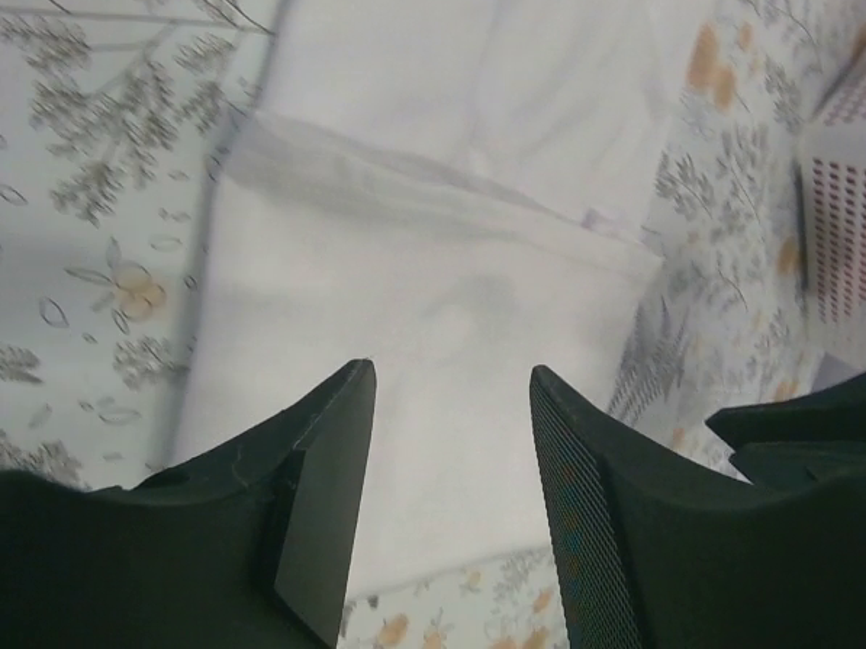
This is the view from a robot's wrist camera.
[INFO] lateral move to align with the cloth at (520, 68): right by 3 centimetres
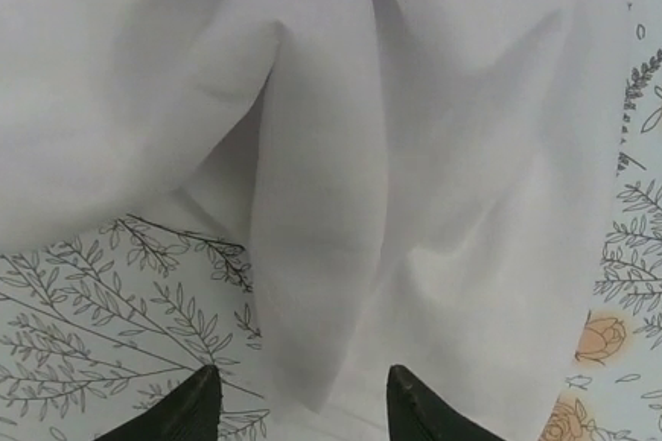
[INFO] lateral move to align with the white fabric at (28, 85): left by 8 centimetres
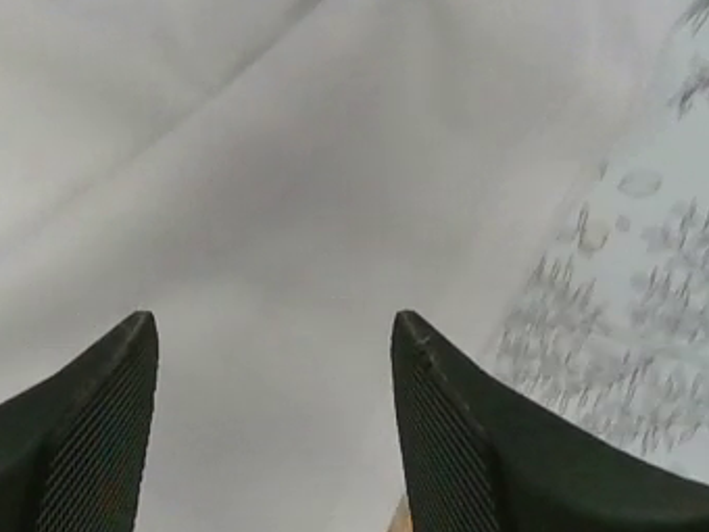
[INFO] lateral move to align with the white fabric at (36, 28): left by 7 centimetres
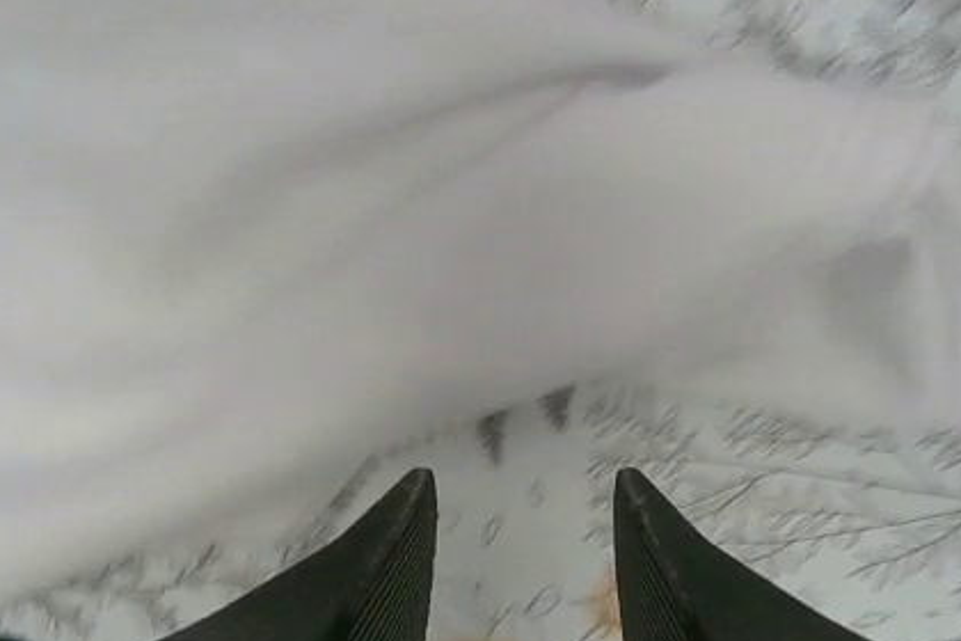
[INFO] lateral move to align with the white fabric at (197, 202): left by 8 centimetres
